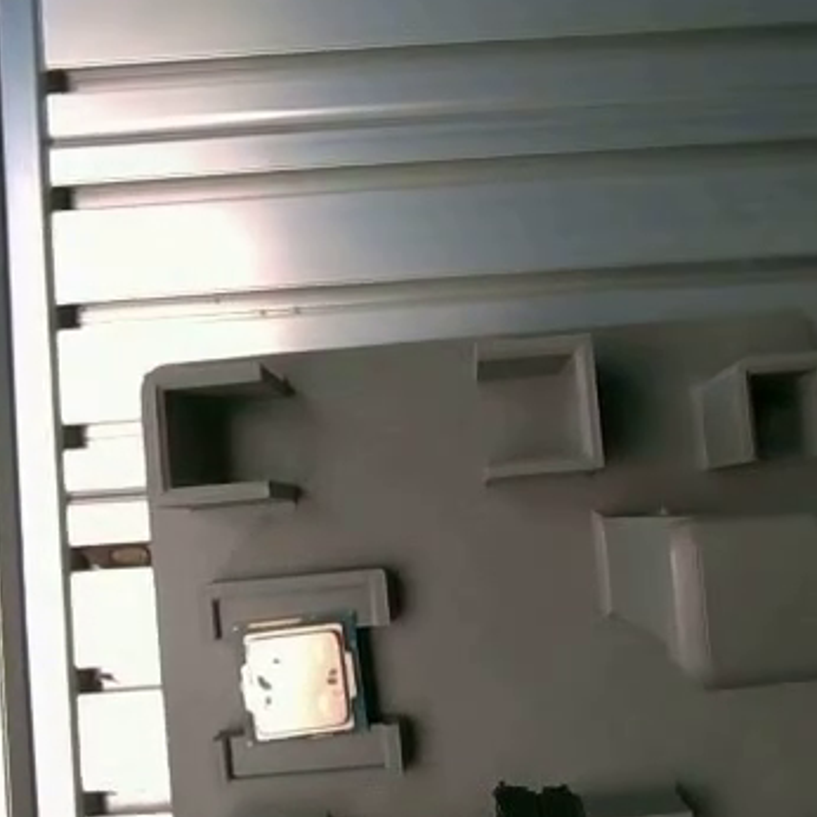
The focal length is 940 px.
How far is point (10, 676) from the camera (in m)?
0.30
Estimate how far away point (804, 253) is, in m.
0.31
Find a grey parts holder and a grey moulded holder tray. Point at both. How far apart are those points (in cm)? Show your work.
Grey parts holder: at (716, 586), depth ≈ 15.9 cm
Grey moulded holder tray: at (197, 407), depth ≈ 28.3 cm
Gap in the image plane ≈ 13.2 cm
Depth gap = 28.3 − 15.9 = 12.4 cm
Straight-line distance = √(gap in the image plane² + depth gap²) = √(13.2² + 12.4²) = 18.1 cm
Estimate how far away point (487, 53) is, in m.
0.31
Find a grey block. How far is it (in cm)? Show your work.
Location: (374, 749)
Edge pixels: (225, 754), (402, 747)
Apparent size = √((402 − 225)² + (754 − 747)²) = 177 px
Actual size ≈ 5.4 cm
Distance = focal length × actual size ÷ apparent size = 940 × 5.4 ÷ 177 = 28.7 cm
